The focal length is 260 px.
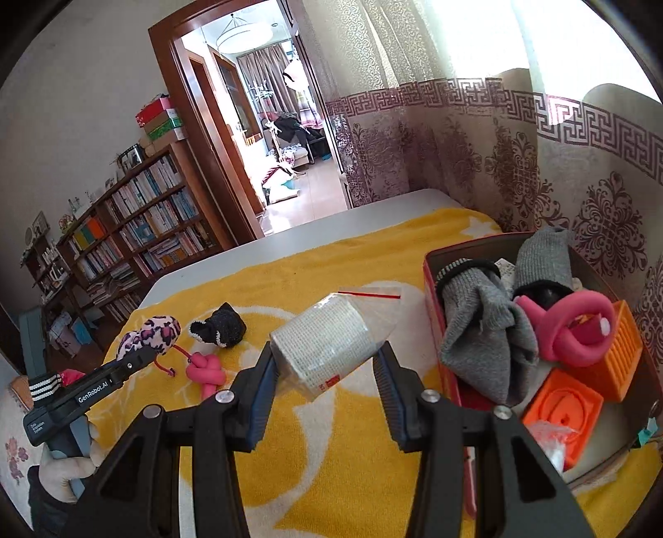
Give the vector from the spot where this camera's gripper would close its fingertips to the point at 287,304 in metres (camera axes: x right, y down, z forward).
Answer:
(-0.054, -0.007, 0.218)

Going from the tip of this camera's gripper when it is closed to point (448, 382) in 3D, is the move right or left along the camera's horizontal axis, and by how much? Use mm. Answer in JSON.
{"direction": "right", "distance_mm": 84}

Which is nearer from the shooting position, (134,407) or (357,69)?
(134,407)

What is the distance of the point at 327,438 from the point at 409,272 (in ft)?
0.733

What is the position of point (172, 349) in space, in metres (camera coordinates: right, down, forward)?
(-0.245, 0.106, 0.342)

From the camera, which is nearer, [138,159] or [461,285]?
[461,285]

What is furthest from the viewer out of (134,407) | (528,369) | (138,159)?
(138,159)

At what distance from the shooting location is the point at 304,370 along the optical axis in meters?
0.102

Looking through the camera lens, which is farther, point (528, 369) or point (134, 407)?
point (134, 407)

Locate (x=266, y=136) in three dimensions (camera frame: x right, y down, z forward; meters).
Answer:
(-1.033, -2.533, 3.815)

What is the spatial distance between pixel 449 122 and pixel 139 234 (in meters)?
1.936

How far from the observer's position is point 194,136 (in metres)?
1.279

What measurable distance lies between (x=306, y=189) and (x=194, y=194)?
201.4 cm

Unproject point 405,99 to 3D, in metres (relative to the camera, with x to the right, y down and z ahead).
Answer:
(0.159, -0.367, 0.394)

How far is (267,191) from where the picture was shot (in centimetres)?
310.6

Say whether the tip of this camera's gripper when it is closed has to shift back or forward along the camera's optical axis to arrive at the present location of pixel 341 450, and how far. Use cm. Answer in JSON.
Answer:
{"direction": "forward", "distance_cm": 4.2}

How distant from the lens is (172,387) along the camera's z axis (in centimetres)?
27.5

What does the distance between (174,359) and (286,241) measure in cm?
31.6

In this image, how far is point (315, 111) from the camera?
138.70 inches

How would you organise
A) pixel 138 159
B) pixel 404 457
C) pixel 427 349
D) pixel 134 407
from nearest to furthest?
pixel 404 457 → pixel 427 349 → pixel 134 407 → pixel 138 159

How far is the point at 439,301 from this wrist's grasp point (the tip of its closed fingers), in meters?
0.107

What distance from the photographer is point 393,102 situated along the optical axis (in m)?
0.430

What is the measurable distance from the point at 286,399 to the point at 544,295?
0.240 metres

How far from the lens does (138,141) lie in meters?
1.141

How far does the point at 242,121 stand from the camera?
325.4 centimetres

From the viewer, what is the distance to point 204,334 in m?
0.268

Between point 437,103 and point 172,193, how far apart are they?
1597 millimetres
